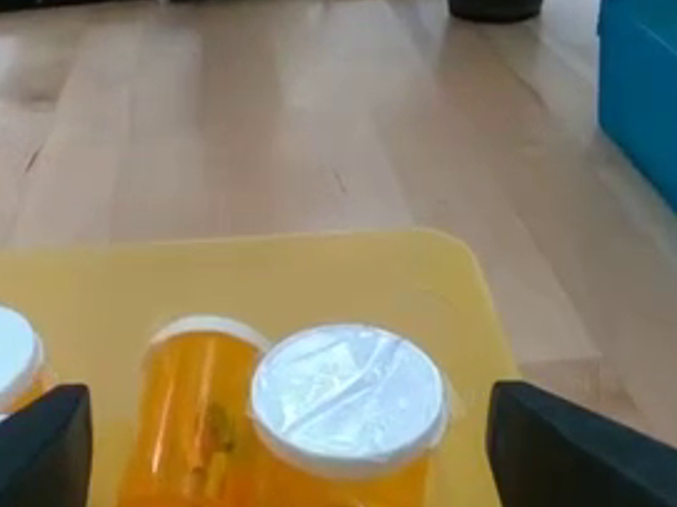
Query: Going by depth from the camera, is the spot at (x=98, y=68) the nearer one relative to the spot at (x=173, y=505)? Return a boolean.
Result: False
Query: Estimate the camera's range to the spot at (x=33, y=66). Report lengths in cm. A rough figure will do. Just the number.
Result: 55
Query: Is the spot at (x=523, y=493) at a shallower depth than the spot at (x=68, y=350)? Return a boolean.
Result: True
